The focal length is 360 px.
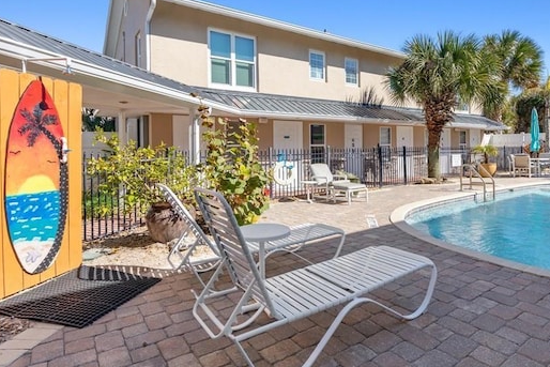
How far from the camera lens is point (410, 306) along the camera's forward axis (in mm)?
3451

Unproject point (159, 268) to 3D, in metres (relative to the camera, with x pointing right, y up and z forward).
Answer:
(-1.52, -1.12, 4.92)

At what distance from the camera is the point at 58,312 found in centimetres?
357

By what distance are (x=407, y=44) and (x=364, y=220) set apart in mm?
9902

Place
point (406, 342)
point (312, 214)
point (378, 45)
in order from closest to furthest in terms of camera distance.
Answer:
point (406, 342)
point (312, 214)
point (378, 45)

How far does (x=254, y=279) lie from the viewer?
2479 mm

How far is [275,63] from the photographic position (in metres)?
13.9

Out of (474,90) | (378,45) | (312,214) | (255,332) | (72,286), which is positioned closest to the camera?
(255,332)

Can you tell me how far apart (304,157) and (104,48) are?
14358 millimetres

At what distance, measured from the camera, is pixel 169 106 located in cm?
986

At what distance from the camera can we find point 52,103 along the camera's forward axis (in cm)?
434

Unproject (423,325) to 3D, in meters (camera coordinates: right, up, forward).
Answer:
(1.27, -1.21, 3.07)

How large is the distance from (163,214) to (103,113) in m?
9.61

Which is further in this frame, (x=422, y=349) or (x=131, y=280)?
(x=131, y=280)

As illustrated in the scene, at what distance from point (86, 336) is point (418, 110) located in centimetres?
1951

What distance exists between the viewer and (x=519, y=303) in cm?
340

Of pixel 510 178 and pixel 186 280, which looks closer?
pixel 186 280

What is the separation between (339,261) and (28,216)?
3.35m

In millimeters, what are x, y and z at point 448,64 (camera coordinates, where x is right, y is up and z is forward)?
(6630, 4528, 13194)

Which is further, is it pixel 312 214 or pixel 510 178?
pixel 510 178

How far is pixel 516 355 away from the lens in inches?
101

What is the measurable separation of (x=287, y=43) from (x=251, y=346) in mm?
13126

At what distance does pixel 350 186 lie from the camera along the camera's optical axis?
33.2ft
